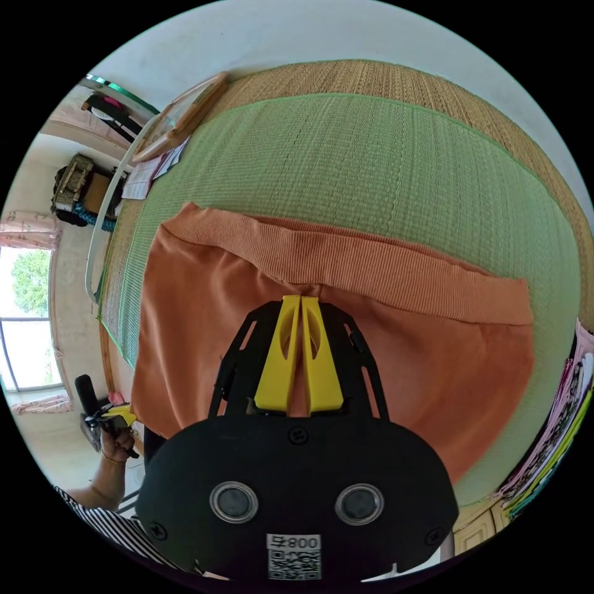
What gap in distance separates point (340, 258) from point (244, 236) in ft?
0.34

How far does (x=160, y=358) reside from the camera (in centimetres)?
21.2

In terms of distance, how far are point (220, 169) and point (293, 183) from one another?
0.529 ft

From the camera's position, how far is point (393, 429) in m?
0.04

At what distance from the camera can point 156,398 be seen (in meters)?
0.22

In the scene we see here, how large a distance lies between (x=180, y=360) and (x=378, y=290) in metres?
0.26

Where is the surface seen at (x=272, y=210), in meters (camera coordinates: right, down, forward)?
(-0.035, -0.120, 0.209)

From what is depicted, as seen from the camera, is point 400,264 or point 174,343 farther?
point 174,343

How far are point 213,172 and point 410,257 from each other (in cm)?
34.1

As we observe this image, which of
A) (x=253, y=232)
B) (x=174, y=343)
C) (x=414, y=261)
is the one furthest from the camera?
(x=174, y=343)

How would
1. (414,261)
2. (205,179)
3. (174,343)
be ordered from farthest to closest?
(205,179) > (174,343) > (414,261)

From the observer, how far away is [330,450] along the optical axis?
41 millimetres

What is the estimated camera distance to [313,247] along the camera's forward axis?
15.0cm

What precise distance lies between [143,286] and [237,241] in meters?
0.19

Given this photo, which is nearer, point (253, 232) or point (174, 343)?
point (253, 232)

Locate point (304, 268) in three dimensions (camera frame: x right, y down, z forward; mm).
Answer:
(5, -29, 153)

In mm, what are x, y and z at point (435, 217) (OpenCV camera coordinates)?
(158, -97, 149)

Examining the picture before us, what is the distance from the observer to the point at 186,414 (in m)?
0.19

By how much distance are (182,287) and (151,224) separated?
0.27 m

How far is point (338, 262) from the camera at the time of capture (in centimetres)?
14.6

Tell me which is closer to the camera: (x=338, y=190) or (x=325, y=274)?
(x=325, y=274)

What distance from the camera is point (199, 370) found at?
7.62 inches

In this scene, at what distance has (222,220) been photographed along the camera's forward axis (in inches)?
7.24
